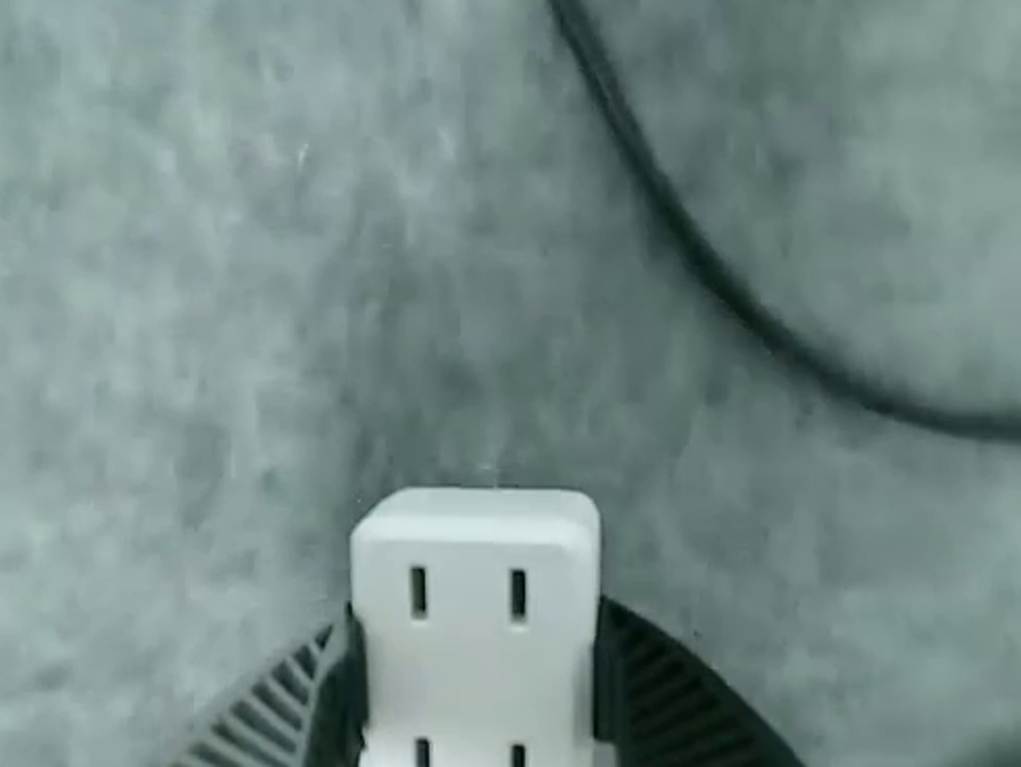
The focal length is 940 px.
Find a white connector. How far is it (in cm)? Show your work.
Position in the image: (474, 582)
Endpoints: (369, 702), (590, 702)
Span in pixels = 590 − 369 = 221 px
Physical span ≈ 2.7 cm
Distance = focal length × physical span / span in pixels = 940 × 2.7 / 221 = 11.5 cm
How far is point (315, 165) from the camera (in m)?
0.12
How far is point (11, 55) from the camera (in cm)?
11.5
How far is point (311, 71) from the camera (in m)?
0.12
